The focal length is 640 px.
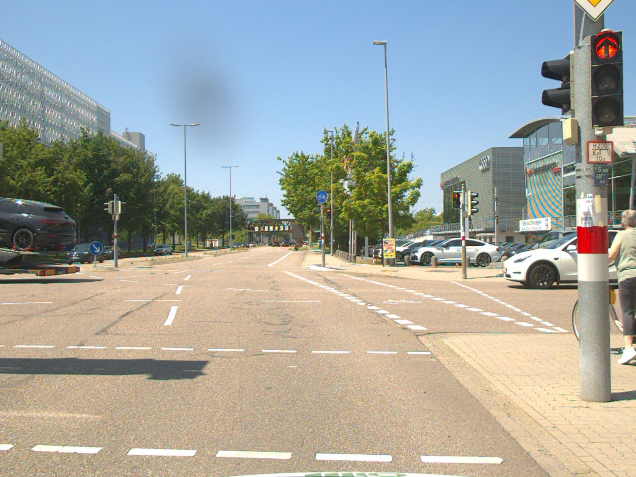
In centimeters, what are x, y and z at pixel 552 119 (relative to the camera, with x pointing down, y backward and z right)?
(-1005, -5656, 2070)

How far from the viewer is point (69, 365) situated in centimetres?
742

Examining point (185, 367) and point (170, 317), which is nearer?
point (185, 367)

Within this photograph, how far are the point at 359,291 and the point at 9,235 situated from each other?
12.0 m

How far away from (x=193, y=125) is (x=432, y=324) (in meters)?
42.8

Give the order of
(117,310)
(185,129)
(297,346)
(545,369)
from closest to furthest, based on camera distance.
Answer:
1. (545,369)
2. (297,346)
3. (117,310)
4. (185,129)

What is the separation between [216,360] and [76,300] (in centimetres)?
871

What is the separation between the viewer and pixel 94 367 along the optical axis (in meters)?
7.32

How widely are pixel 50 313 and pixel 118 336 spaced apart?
11.8 ft

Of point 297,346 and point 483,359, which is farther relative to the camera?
point 297,346

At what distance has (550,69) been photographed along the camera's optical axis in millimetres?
6333

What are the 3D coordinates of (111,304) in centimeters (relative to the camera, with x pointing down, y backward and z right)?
(138, -1423, -458)

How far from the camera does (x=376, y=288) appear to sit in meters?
18.2

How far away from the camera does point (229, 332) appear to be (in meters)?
10.1

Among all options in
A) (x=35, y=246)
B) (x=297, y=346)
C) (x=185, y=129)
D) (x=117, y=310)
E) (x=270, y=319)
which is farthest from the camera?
(x=185, y=129)

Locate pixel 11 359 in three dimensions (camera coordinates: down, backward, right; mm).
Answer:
(1392, -7816, -3721)

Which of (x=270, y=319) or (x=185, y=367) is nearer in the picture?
(x=185, y=367)

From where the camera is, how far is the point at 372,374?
23.4 ft

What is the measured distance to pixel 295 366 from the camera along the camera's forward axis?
758 centimetres

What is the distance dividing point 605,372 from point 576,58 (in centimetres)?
327

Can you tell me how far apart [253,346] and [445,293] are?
8.69m

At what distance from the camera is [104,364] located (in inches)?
292

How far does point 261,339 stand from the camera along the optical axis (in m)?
9.36
